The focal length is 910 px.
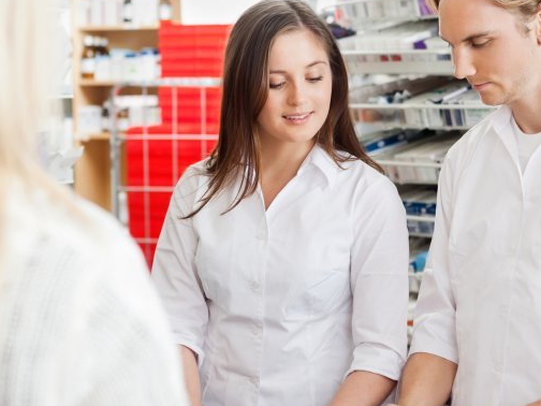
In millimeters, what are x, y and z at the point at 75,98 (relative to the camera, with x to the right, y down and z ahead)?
(-1653, -889, 7803)

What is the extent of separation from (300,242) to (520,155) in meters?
0.47

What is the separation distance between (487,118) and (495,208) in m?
0.20

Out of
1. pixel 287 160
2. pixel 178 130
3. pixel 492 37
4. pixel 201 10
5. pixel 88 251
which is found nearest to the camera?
pixel 88 251

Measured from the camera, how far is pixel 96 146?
7.90 m

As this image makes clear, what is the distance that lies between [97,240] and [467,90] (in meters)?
1.71

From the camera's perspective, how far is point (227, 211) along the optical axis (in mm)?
1915

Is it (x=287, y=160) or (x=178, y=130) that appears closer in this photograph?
(x=287, y=160)

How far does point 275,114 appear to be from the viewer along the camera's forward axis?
1.86 metres

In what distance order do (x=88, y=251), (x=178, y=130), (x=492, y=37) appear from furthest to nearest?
(x=178, y=130)
(x=492, y=37)
(x=88, y=251)

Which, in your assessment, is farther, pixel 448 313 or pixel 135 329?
pixel 448 313

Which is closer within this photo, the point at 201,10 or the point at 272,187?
the point at 272,187

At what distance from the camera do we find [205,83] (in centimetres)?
483

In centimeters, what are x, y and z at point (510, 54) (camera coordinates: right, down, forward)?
(45, -28, 168)

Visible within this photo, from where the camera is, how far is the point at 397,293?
1.84m

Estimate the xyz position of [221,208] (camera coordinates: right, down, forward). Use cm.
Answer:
(-10, 1, 194)

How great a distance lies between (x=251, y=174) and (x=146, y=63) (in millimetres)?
5764

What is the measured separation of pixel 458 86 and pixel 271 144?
0.64 m

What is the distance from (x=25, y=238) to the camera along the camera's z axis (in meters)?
0.68

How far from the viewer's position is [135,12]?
7622 millimetres

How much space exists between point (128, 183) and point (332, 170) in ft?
10.1

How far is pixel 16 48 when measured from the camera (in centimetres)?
71

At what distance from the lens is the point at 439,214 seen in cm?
186
